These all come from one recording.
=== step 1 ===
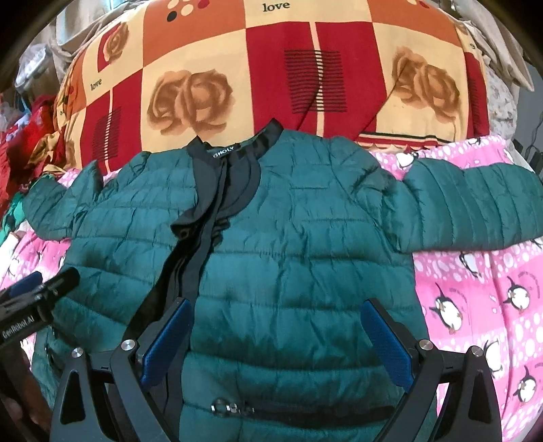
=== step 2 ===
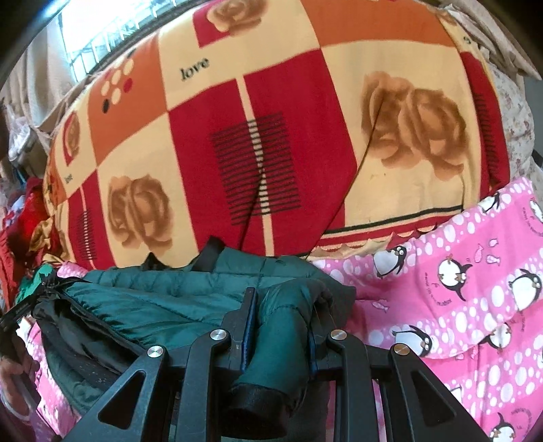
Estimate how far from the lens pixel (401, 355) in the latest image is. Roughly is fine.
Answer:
Depth: 6 centimetres.
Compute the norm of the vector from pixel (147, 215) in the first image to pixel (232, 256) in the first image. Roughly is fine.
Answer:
About 14 centimetres apart.
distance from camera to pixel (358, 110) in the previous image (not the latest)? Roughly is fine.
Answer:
Looks like 31 centimetres.
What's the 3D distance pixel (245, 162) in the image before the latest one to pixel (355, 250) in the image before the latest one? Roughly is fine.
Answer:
The distance is about 20 centimetres.
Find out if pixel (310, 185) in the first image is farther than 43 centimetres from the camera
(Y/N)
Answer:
N
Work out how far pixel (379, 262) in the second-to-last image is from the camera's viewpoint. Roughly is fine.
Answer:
Maybe 18 centimetres.
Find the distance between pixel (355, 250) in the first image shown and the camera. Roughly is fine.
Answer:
It's about 19 centimetres away.
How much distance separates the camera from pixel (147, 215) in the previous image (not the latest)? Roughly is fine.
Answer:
Its depth is about 23 centimetres.
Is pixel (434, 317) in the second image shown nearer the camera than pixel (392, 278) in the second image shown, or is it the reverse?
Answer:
Pixel (434, 317) in the second image shown is nearer the lens.
